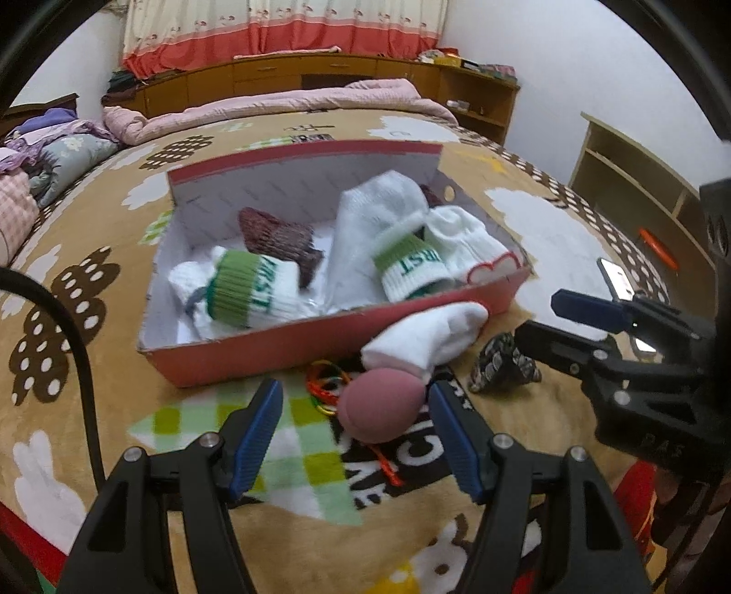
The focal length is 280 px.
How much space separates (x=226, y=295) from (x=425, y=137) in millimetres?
675

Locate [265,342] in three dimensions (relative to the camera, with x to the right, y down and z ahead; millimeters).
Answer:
(-47, 17, 145)

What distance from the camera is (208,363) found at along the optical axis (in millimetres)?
146

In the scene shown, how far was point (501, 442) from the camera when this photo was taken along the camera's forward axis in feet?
0.23

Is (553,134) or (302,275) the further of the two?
(553,134)

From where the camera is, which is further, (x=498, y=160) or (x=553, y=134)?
(x=553, y=134)

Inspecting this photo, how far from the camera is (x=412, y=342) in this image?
0.438 feet

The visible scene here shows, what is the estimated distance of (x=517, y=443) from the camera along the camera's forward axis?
0.225 ft

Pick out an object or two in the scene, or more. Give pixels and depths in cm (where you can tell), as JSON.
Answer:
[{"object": "red shoebox", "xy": [273, 349], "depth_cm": 15.3}, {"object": "white sock", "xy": [424, 338], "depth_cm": 13.4}, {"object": "maroon sock", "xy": [278, 238], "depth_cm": 19.8}, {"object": "shelf", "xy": [640, 182]}, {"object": "pink ball", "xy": [381, 404], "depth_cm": 12.2}]

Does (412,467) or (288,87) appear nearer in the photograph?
(412,467)

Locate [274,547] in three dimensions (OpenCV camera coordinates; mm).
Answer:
(-42, 127, 107)

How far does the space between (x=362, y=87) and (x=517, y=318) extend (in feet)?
5.05

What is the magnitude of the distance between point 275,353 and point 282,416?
3.8 cm

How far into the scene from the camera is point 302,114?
29.75 inches

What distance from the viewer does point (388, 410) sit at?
0.397 feet

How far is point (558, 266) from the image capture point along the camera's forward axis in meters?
0.27

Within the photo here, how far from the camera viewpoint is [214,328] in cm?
15.1

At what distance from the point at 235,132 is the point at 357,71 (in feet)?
5.82
